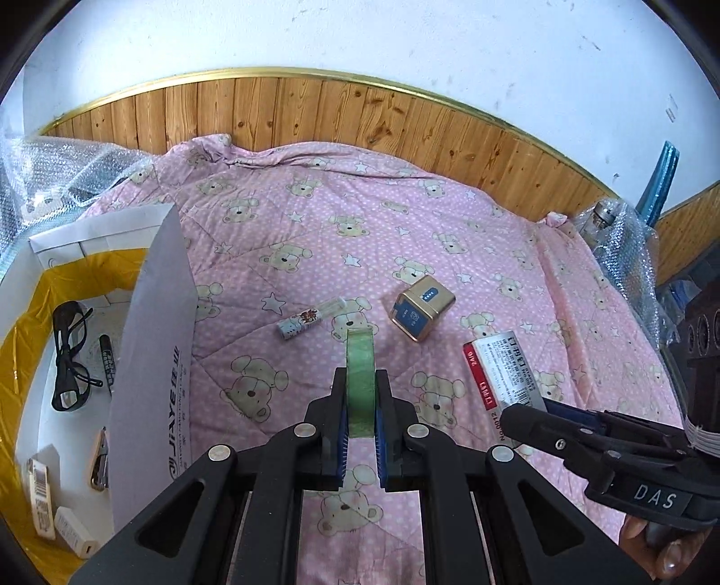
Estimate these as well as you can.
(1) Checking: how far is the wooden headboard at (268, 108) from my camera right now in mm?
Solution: It's roughly 444 mm from the lens.
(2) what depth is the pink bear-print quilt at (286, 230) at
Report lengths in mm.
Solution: About 390 mm from the camera.
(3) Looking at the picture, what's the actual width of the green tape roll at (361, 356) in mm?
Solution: That'd be about 10 mm.
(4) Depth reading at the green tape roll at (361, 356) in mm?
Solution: It's about 104 mm away.
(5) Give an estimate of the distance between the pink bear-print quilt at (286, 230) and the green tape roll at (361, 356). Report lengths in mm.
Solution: That's roughly 332 mm.
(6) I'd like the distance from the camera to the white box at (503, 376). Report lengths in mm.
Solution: 140 mm from the camera.
